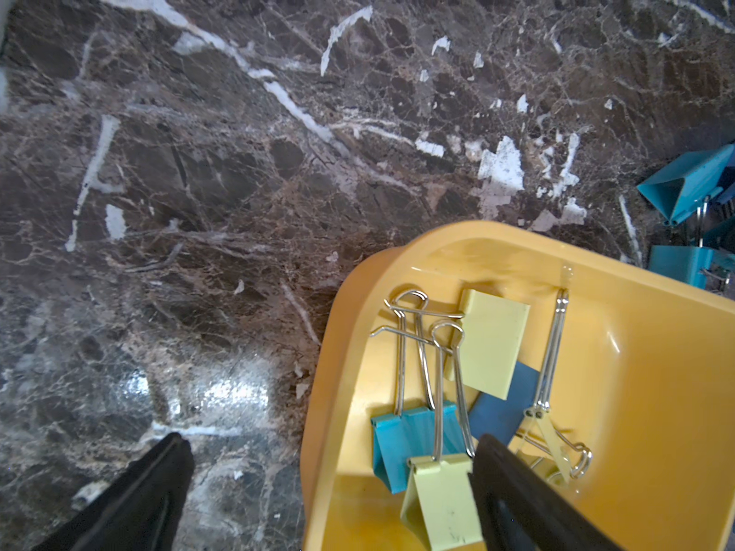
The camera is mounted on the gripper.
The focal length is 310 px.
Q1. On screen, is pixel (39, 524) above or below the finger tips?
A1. below

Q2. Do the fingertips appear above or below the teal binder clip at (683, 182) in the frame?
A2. below

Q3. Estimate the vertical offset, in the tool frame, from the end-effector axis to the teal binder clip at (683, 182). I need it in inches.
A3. up: 2 inches

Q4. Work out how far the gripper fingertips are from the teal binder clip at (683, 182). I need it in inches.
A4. 11 inches

